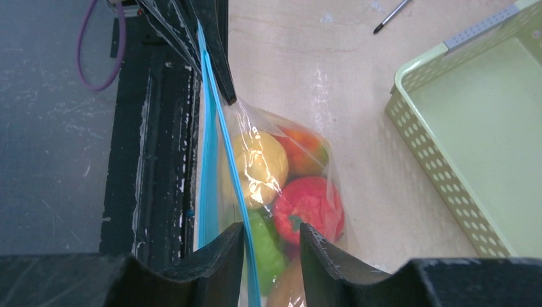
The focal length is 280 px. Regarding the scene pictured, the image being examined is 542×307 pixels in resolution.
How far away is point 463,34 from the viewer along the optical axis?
276 mm

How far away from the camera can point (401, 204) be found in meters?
0.335

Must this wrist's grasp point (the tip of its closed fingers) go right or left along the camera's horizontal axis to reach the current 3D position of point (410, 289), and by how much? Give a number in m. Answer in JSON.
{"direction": "right", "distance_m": 0.020}

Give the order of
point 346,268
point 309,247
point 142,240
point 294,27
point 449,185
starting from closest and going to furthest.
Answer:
point 346,268 → point 309,247 → point 449,185 → point 142,240 → point 294,27

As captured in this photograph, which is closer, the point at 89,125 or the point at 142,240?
the point at 142,240

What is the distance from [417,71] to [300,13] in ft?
0.636

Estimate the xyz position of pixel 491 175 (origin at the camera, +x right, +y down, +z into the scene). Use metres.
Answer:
(0.257, 0.022, 0.326)

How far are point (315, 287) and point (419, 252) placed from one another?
11.30 inches

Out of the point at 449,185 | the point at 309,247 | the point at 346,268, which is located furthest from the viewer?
the point at 449,185

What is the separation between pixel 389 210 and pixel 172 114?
313 mm

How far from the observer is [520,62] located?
1.122ft

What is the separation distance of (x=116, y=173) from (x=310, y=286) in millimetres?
360

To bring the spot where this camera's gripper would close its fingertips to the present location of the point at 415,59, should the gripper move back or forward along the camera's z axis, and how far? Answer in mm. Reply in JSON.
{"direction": "forward", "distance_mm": 132}

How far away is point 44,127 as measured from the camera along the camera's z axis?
0.404 m

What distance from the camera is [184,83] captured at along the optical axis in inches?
15.55

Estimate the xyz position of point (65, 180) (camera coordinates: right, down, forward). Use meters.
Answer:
(-0.296, 0.032, 0.386)

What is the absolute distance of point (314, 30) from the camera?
388 millimetres

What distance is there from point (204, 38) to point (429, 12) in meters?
0.364

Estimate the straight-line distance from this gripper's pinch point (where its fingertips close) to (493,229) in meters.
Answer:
0.223

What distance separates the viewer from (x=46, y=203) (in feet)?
1.257

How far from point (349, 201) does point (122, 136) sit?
32.1 cm

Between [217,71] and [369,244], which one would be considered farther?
[369,244]

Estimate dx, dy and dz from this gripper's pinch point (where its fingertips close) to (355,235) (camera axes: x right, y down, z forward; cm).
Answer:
(9.8, 5.9, 19.0)

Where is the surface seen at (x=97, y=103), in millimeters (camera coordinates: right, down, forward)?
(-260, -78, 401)

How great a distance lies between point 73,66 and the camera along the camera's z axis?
1.367ft

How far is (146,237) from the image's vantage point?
0.361 metres

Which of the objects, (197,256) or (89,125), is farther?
(89,125)
